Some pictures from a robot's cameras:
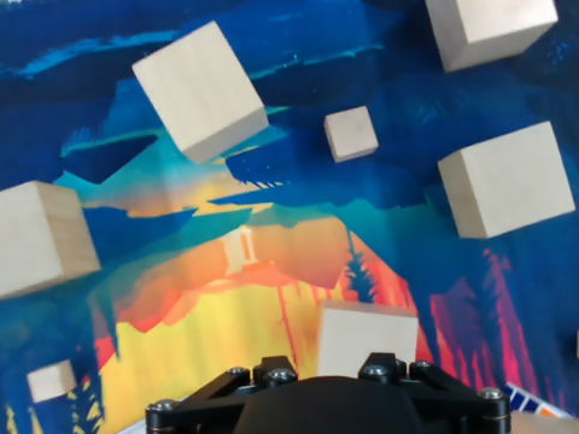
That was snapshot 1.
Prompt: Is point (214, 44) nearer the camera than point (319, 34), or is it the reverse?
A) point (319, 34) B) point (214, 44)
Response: B) point (214, 44)

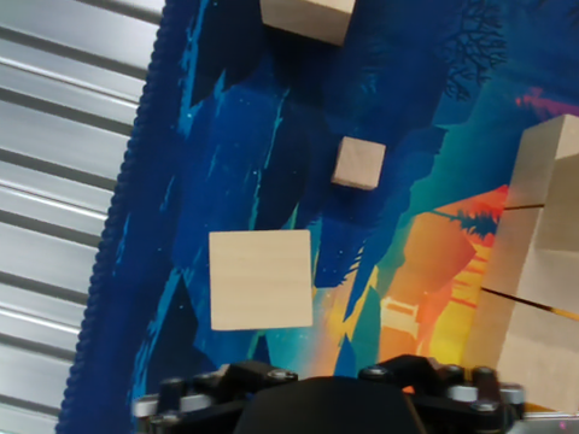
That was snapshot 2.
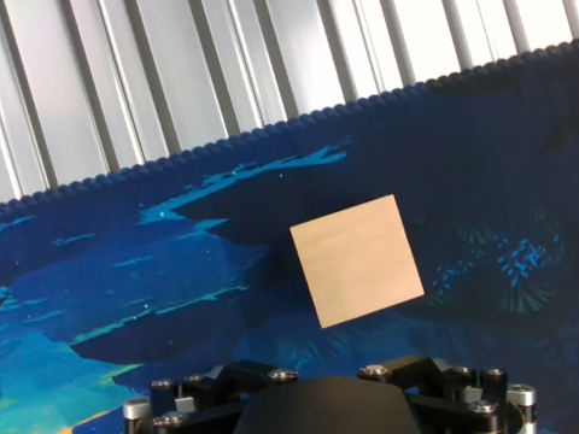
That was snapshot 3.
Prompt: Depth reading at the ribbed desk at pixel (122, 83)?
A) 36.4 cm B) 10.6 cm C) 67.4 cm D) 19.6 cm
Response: A) 36.4 cm

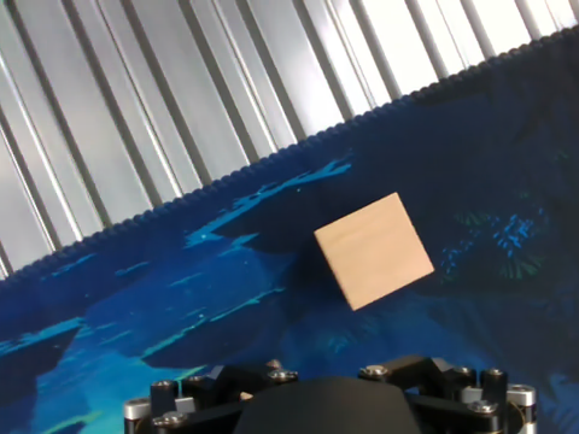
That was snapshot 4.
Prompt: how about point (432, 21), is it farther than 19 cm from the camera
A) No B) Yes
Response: B) Yes

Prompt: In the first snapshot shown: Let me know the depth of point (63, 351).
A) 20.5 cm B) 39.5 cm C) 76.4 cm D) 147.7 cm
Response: B) 39.5 cm

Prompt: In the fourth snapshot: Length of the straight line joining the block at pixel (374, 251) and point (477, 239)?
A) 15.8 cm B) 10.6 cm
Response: B) 10.6 cm

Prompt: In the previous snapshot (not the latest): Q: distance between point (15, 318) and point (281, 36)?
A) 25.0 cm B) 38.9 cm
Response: A) 25.0 cm

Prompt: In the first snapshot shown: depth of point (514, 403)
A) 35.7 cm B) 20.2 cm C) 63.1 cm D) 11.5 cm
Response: A) 35.7 cm

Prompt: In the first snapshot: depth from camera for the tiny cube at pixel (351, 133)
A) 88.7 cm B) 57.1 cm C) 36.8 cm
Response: C) 36.8 cm

